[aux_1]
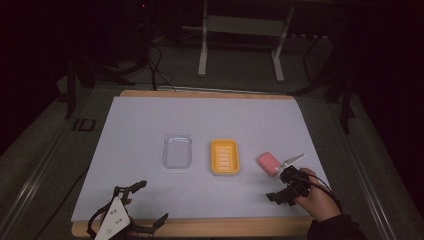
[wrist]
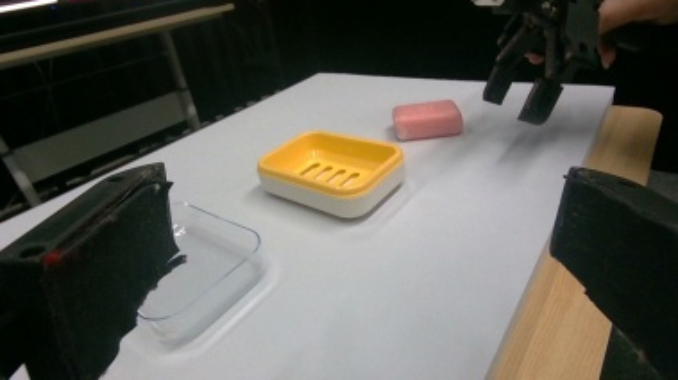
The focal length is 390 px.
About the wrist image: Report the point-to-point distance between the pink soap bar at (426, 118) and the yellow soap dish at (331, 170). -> 131 millimeters
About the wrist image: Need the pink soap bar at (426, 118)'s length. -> 78 millimeters
